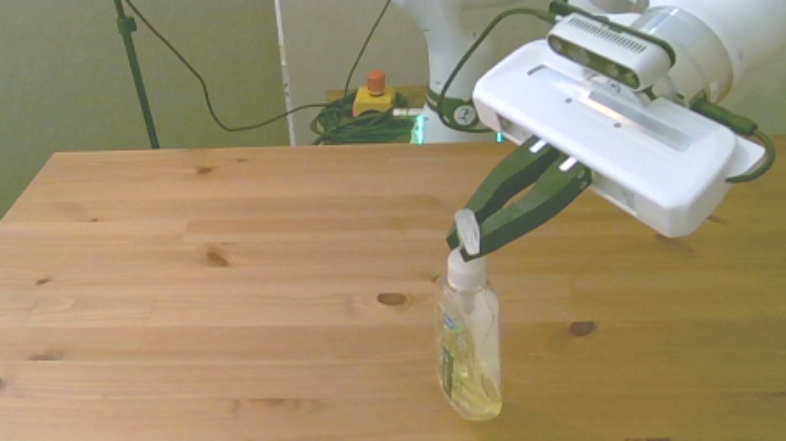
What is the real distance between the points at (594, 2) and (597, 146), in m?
0.155
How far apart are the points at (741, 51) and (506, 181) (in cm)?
18.4
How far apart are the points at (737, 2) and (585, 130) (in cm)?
13.7
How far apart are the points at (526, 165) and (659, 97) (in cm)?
10.1
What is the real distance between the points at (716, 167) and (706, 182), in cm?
1.3
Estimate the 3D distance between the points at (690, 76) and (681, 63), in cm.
1.0
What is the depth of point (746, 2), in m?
0.474
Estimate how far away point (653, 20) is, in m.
0.484
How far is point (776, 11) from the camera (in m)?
0.475
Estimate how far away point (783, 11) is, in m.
0.477
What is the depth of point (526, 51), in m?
0.543
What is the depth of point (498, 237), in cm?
47.0
